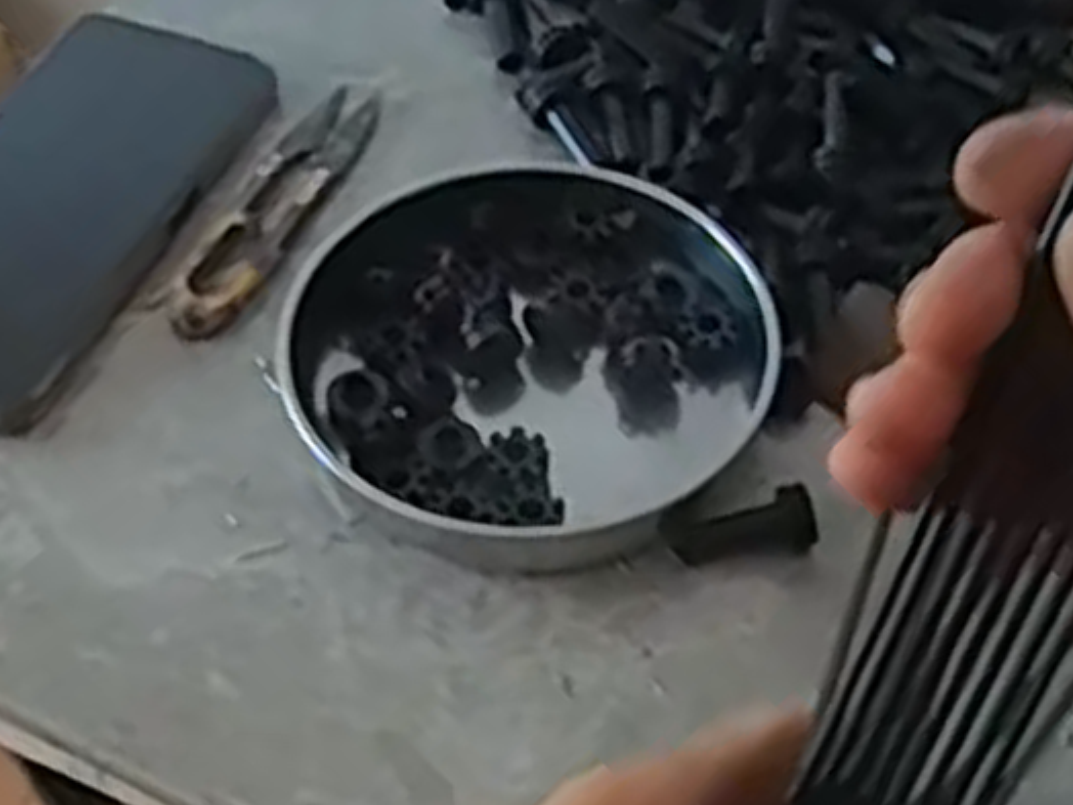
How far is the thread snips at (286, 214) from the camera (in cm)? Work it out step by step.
Edges: (364, 88), (178, 337)
Physical span ≈ 10.0 cm
Span in the image = sqrt((364 - 178)^2 + (337 - 88)^2) = 311 px
Focal length ≈ 1550 px
Distance from the camera = focal length * physical span / span in the image = 1550 * 10.0 / 311 = 49.8 cm
